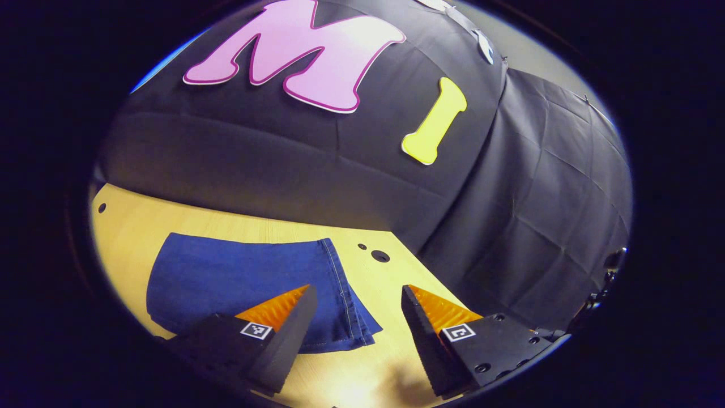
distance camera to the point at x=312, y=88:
22.6 centimeters.
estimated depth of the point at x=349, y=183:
40.2 centimeters.
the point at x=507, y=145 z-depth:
48.8 centimeters.
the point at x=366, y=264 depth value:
38.1 centimeters.
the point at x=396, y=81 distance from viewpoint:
27.3 centimeters.
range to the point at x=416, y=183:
48.5 centimeters.
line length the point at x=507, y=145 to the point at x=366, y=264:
69.0 centimeters.
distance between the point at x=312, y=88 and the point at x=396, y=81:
17.0 centimeters.
